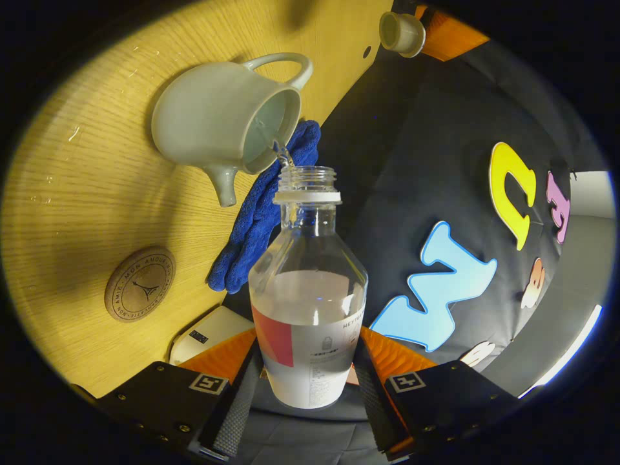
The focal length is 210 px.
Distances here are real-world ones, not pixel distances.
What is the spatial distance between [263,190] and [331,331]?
0.896 feet

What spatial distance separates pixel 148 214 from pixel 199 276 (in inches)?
7.00

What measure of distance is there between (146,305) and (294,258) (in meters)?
0.194

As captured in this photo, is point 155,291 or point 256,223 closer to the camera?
point 155,291

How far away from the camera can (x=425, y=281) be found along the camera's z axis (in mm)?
405

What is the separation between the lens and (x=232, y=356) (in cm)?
8.6

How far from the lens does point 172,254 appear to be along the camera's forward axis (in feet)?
0.652

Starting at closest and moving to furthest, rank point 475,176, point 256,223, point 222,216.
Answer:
point 222,216 → point 256,223 → point 475,176

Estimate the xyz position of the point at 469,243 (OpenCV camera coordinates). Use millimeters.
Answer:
(394, 28, 391)

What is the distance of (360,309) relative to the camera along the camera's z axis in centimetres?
8.7

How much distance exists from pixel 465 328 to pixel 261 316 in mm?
665

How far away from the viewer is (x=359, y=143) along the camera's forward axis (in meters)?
0.407

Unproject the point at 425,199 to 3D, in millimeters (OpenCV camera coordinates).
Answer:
(254, -83, 394)

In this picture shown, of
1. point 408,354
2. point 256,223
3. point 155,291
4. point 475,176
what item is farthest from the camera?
point 475,176

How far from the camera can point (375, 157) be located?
1.322ft

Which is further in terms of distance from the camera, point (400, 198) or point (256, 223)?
point (400, 198)

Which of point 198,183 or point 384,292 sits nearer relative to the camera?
point 198,183

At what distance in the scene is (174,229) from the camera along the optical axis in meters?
0.192

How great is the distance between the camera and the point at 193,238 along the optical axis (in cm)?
23.5

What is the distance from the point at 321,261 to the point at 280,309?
1.10 inches

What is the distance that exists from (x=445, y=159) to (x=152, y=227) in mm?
562

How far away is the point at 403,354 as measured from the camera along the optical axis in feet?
0.267

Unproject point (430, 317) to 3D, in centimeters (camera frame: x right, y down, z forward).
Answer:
(30.8, 24.1, 41.3)
